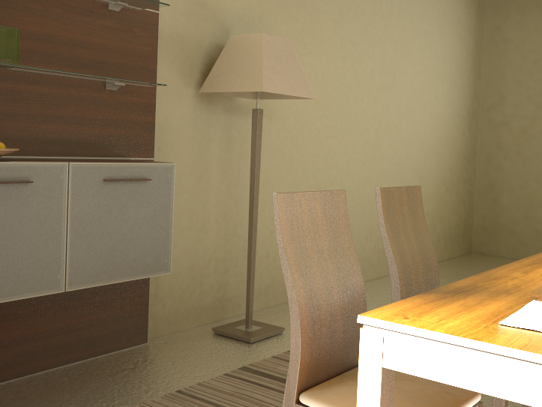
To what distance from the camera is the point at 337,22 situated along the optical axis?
508 cm

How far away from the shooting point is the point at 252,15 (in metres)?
4.32

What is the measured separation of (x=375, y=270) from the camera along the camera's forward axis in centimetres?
586

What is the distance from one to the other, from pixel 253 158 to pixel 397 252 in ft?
5.87

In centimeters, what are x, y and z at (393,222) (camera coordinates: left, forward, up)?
(-44, 238, -7)

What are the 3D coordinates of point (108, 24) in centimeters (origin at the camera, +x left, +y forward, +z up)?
(83, 343, 92)

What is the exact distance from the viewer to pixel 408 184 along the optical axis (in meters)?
6.22

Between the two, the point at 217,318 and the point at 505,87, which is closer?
the point at 217,318

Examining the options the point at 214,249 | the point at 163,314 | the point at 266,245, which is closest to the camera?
the point at 163,314

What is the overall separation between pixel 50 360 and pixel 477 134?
554 centimetres

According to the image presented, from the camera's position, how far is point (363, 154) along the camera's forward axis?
18.2 ft

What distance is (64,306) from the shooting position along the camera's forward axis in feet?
11.2

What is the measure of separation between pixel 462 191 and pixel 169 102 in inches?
170

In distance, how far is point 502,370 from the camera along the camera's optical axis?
1.26 m

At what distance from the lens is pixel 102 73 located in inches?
135

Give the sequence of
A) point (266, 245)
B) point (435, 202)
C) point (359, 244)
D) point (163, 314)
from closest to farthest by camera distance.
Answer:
point (163, 314), point (266, 245), point (359, 244), point (435, 202)

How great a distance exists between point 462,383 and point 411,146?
505 cm

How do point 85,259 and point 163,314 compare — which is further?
point 163,314

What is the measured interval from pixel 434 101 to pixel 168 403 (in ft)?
14.7

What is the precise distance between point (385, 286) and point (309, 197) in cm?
376

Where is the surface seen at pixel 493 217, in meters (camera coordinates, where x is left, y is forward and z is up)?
(-2.51, 7.37, -0.16)

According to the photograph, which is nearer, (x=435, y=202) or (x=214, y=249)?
(x=214, y=249)

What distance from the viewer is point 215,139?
4.17m
